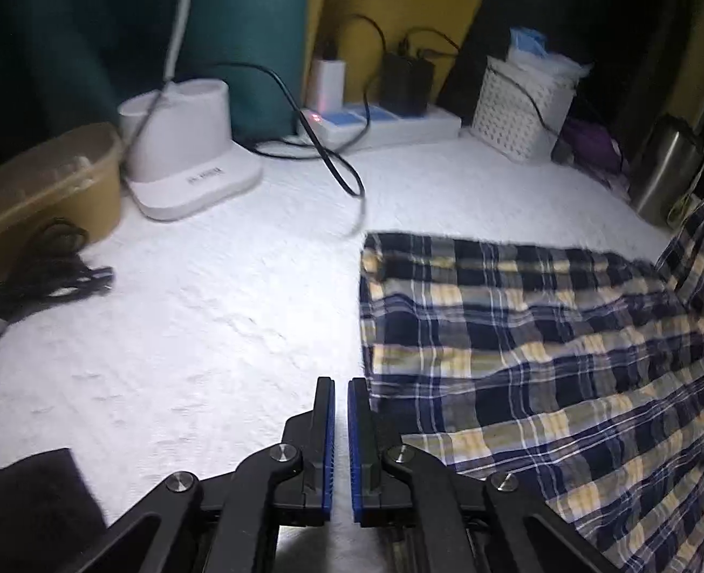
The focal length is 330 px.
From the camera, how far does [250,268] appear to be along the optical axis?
0.595 feet

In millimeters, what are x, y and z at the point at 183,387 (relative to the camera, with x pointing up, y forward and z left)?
(-44, 128, 75)

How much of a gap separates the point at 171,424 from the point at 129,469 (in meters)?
0.029

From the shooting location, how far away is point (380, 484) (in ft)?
0.219

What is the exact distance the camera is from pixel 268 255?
190 mm

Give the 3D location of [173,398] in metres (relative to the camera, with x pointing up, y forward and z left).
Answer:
(-0.048, 0.124, 0.078)

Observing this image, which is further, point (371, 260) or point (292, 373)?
point (371, 260)

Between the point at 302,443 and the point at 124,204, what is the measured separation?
0.229 meters

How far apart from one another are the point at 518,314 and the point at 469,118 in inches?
12.75

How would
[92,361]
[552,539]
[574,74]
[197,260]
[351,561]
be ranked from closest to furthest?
[552,539], [351,561], [92,361], [197,260], [574,74]

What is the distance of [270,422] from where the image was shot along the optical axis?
126 mm

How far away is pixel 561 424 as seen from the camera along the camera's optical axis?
0.416 ft

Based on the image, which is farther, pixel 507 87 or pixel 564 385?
pixel 507 87

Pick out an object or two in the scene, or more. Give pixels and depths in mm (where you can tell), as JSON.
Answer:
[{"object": "plaid pants", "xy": [532, 336], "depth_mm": 162}, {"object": "white basket", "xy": [515, 108], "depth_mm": 317}, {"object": "white table cover", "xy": [207, 324], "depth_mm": 153}, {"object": "coiled cable", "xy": [13, 297]}, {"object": "brown tub", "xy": [36, 200]}]

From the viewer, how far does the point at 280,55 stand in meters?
0.216

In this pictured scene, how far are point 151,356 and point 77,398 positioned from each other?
0.046 m

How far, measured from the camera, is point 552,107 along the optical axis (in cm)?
29.6

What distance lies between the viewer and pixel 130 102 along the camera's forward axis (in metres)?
0.180
